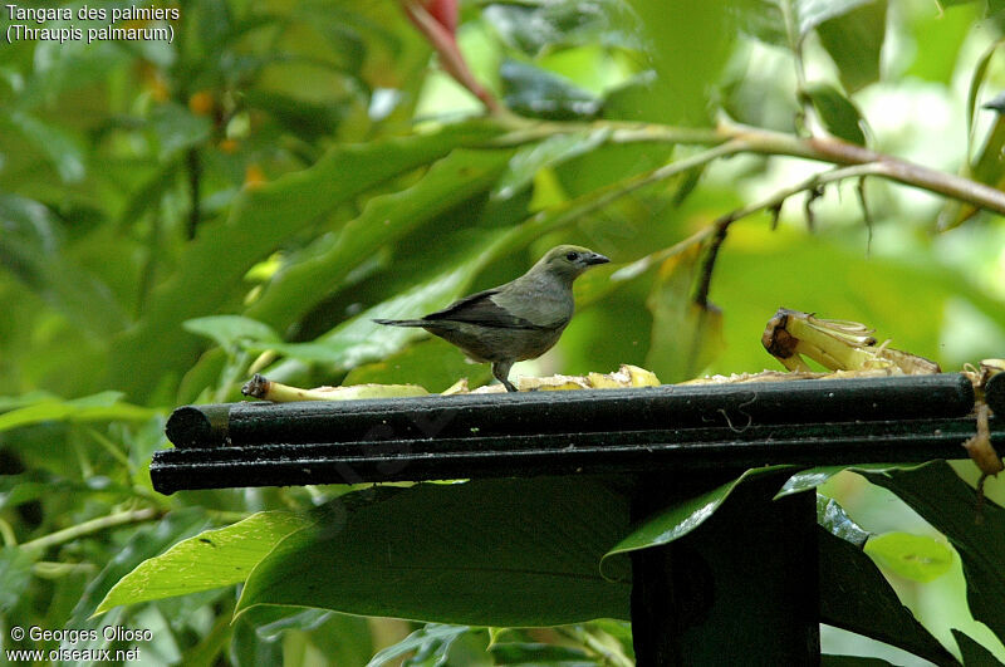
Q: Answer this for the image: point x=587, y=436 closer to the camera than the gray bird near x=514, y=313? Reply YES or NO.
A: YES
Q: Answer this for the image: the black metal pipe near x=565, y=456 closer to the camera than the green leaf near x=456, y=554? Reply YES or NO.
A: YES
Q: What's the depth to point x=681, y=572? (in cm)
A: 107.7cm
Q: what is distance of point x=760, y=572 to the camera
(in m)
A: 1.079m
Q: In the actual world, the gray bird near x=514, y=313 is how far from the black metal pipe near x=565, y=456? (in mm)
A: 229mm
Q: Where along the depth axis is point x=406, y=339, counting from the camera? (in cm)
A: 153.3cm
